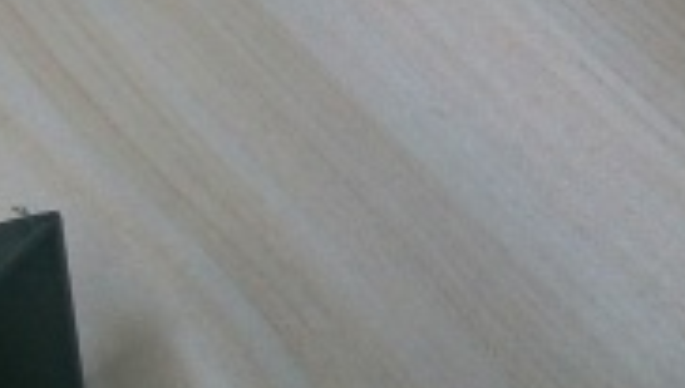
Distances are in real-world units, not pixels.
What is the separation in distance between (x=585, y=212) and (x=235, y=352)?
4.9 centimetres

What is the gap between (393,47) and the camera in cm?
12.1

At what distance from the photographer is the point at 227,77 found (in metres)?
0.120

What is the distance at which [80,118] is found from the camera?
0.118m

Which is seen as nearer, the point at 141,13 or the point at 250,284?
the point at 250,284

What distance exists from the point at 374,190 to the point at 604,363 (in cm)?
3.7

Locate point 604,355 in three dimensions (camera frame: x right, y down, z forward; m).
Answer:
(0.032, 0.020, 0.099)

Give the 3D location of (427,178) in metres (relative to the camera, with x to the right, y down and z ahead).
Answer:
(0.012, -0.002, 0.111)

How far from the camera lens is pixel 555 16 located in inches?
4.81

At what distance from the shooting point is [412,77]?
119mm

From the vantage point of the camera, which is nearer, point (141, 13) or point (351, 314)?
point (351, 314)

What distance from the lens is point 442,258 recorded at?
10.6 centimetres

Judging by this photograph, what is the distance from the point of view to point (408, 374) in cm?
9.9

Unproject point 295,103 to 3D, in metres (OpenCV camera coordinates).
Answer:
(-0.006, -0.013, 0.118)

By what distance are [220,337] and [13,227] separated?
0.031m

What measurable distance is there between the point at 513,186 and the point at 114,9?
0.216ft

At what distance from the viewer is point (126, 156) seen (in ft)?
0.377

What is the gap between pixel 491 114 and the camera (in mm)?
115
